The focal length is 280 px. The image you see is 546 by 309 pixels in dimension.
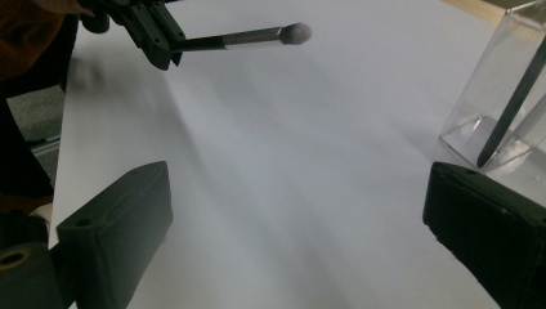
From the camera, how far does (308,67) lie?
12.15 inches

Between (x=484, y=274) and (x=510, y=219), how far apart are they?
0.02 m

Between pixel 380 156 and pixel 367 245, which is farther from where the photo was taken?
pixel 380 156

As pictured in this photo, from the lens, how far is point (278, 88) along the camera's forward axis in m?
0.29

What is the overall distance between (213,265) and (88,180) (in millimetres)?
132

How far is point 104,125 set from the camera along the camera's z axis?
26.8 centimetres

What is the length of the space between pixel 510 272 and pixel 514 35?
5.95 inches

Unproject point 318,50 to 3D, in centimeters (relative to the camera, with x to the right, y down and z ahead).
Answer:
(5.4, -12.1, 32.9)

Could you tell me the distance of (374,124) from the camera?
0.24m

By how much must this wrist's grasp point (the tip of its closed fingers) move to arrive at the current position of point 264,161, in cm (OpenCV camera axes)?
(-1.5, 0.0, 11.3)

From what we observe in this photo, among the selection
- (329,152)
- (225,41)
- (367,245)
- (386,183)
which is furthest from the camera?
(329,152)

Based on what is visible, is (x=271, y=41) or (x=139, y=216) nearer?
(x=139, y=216)

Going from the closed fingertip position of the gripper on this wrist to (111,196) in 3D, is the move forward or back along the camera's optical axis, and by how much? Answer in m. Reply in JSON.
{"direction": "back", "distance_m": 0.044}

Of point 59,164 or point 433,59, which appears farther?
point 433,59

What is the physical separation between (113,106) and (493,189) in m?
0.31

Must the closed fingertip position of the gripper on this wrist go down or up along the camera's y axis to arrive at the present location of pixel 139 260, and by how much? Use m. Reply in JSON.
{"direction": "down", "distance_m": 0.021}

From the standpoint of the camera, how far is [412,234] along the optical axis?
17.8 centimetres

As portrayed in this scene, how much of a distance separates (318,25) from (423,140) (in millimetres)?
223

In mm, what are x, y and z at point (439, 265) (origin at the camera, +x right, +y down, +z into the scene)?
(99, 67, 165)

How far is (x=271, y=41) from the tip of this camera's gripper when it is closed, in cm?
5.8

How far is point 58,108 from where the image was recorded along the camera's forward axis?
4.492ft

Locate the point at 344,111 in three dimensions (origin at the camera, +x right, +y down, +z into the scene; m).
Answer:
(0.066, -0.039, 0.258)

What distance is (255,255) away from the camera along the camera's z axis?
0.18 meters

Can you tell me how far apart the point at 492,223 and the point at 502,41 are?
0.481ft

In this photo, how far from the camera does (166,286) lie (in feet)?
0.55

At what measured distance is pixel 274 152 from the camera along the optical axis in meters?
0.23

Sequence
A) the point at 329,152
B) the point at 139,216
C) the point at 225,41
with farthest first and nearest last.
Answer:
the point at 329,152, the point at 225,41, the point at 139,216
